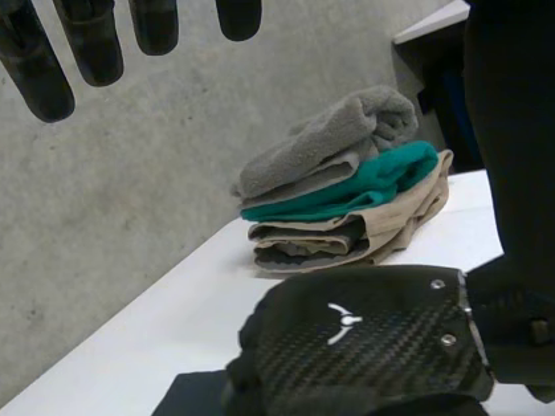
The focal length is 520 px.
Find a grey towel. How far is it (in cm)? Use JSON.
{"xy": [322, 153], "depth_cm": 57.4}
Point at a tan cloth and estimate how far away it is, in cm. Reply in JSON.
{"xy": [390, 224], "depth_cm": 56.5}
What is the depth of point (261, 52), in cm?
114.8
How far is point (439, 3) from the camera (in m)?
2.068
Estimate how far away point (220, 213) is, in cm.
99.7
